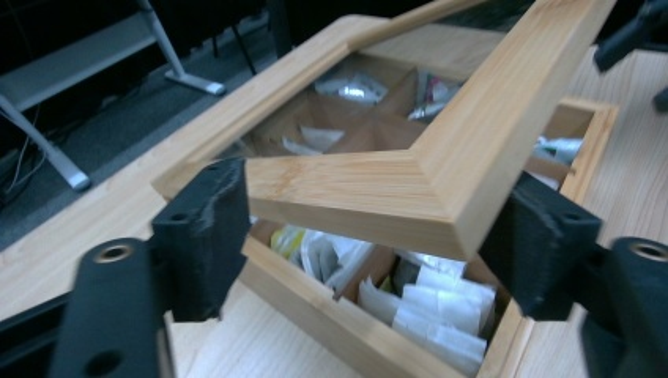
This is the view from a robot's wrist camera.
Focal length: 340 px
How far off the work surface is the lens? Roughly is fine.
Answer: 23 centimetres.
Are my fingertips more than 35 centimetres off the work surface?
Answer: No.
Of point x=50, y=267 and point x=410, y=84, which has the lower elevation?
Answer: Point x=50, y=267.
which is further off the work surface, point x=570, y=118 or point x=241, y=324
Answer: Point x=570, y=118.
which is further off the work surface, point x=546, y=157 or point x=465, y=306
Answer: Point x=546, y=157.
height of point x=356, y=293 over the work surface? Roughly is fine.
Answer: 7 centimetres.
